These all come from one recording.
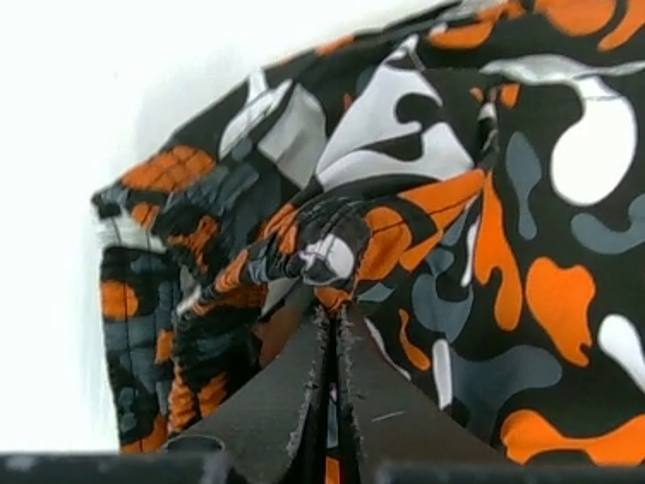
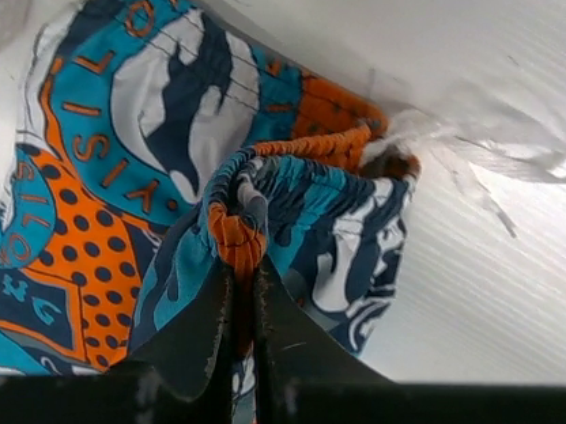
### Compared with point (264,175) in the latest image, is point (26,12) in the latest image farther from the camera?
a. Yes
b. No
a. Yes

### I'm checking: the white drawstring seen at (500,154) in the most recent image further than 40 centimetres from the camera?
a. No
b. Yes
a. No

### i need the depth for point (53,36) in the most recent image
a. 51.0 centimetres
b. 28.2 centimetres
b. 28.2 centimetres

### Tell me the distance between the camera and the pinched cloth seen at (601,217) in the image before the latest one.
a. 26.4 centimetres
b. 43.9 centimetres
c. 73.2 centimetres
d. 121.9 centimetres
a. 26.4 centimetres

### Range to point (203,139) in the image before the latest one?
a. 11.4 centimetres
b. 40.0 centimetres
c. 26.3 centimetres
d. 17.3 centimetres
c. 26.3 centimetres

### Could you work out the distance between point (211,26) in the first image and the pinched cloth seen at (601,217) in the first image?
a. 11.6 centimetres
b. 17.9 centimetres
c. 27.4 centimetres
b. 17.9 centimetres

